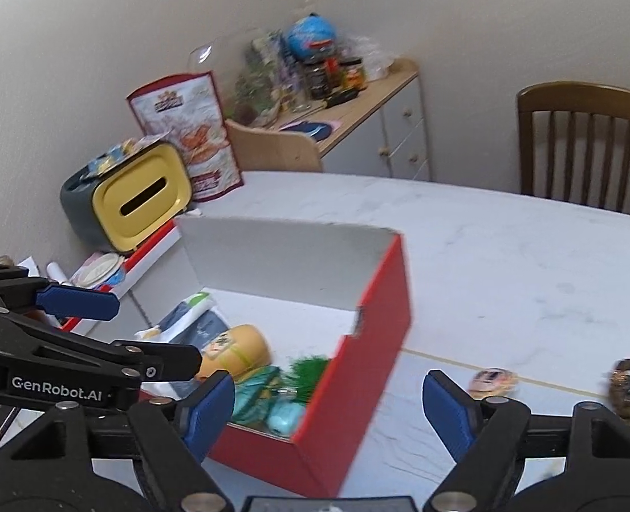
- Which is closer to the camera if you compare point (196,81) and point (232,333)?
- point (232,333)
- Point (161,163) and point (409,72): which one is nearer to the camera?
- point (161,163)
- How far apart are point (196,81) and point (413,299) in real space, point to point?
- 48.3 centimetres
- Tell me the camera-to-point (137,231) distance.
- 63.7 centimetres
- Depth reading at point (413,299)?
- 44.2 centimetres
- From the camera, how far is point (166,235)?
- 47.4 centimetres
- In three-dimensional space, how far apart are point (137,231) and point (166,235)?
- 19.8 centimetres
